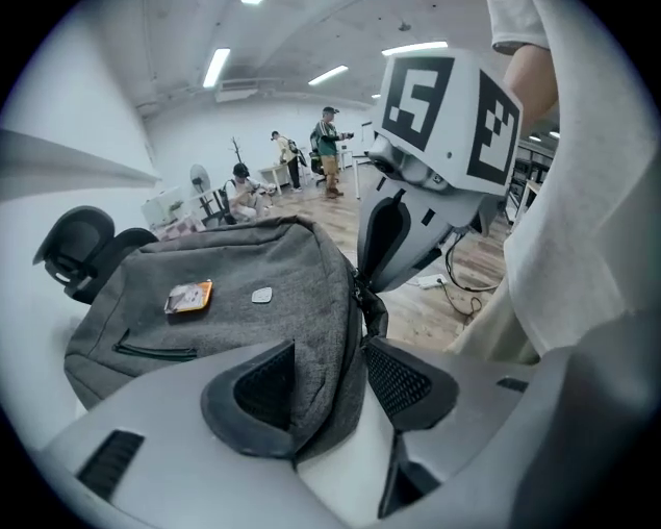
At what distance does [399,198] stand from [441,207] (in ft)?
0.149

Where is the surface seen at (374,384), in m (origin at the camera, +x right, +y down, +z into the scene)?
(0.027, 0.074, 0.081)

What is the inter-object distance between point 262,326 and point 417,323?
3.275ft

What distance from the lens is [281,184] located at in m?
4.407

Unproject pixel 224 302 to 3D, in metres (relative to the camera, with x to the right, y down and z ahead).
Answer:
(-0.120, 0.043, 0.156)

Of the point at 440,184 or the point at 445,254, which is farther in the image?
the point at 445,254

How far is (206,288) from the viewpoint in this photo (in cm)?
16.2

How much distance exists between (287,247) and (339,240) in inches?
61.29

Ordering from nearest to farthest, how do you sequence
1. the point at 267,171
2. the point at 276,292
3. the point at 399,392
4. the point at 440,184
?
the point at 399,392 → the point at 440,184 → the point at 276,292 → the point at 267,171

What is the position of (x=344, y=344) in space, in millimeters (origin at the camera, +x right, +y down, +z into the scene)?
(10, 61, 112)

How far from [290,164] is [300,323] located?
442.0cm

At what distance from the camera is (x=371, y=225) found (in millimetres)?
158

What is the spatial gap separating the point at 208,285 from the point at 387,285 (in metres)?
0.209

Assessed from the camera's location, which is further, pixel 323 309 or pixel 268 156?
pixel 268 156

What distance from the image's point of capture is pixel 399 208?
0.418ft

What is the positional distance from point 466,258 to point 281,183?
4.840 m

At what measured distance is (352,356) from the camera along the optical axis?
10.9 cm

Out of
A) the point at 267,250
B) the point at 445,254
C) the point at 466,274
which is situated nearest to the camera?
the point at 267,250

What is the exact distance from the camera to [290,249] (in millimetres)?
208

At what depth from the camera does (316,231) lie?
0.203 meters

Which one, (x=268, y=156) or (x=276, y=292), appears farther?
(x=268, y=156)

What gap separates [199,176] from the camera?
2.872 metres

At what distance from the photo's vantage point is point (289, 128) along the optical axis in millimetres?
3907
